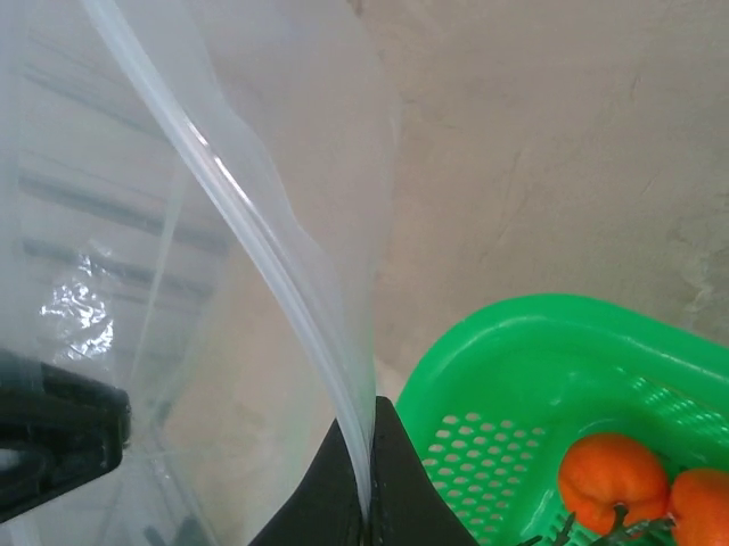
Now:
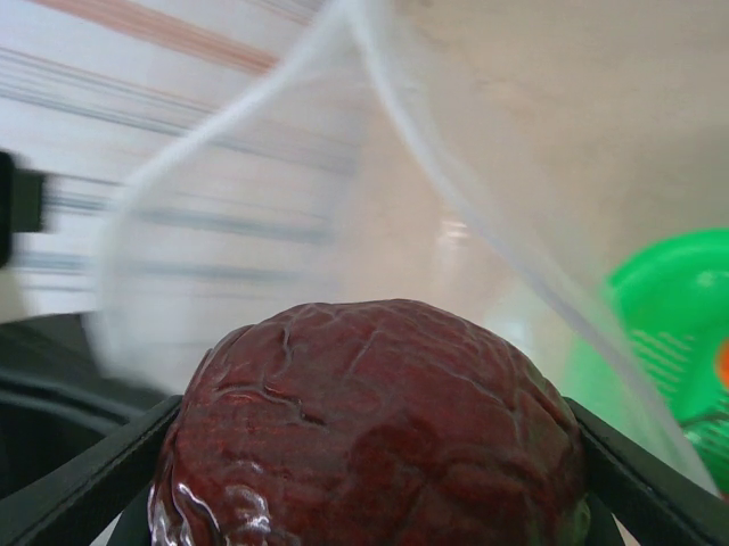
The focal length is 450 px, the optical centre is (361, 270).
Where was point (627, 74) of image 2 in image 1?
[532, 116]
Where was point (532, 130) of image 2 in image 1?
[430, 161]
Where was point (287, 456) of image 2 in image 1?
moved
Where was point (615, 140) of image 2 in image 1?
[509, 186]
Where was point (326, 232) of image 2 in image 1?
[216, 238]
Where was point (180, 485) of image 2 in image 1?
out of view
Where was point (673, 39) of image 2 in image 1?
[582, 86]
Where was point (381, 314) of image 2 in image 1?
moved
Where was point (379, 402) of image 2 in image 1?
moved
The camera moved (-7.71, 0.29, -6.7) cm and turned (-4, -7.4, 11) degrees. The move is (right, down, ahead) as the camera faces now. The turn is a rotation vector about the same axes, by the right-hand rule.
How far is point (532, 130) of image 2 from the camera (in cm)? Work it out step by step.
Same point in image 1: (430, 161)
Lens distortion: small
With the camera's turn undone = (430, 161) rotated by (4, 7.4, -11) degrees = (466, 106)
Shift in x = 466 - 532 = -66 px
Pixels from centre = 466 - 361 = 105 px
Depth = (focal length * move right - pixels from centre * move ahead) / shift = (450 * (-7.71) - 105 * (-6.7)) / (-66) = (-3469.5 - (-703.5)) / (-66) = -2766 / (-66) = 41.9 cm
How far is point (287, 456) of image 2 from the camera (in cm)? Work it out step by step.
Same point in image 1: it moved, so can't triangulate
Depth ~ 6.9 cm
